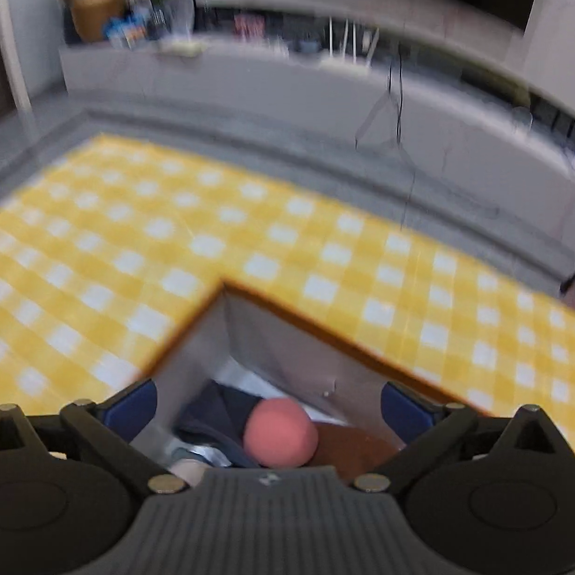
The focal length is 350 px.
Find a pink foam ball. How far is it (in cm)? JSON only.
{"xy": [279, 433], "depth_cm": 20.7}
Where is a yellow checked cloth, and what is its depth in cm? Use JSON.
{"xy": [183, 228], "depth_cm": 37.6}
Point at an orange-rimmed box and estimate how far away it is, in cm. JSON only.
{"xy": [322, 326], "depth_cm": 18.3}
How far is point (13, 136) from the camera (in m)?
1.358
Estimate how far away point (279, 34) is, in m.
1.219
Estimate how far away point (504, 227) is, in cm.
106.4
